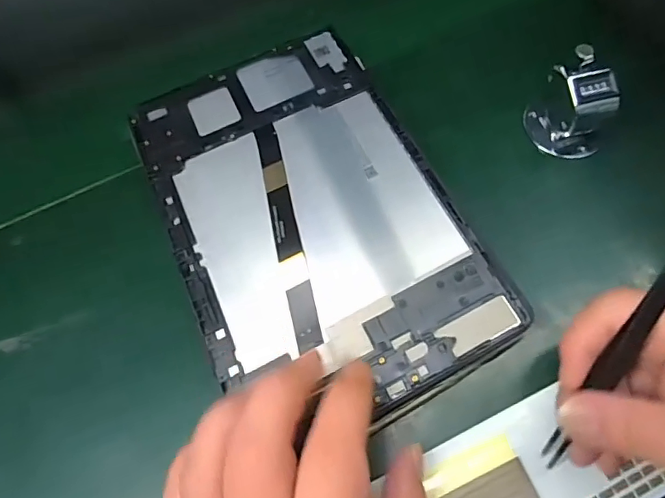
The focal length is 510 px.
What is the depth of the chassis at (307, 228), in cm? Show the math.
Endpoints: (199, 78), (412, 410)
Actual span ≈ 22.8 cm
Apparent span = √((412 - 199)² + (410 - 78)²) = 394 px
Distance = focal length · actual span / apparent span = 510 · 22.8 / 394 = 29.5 cm
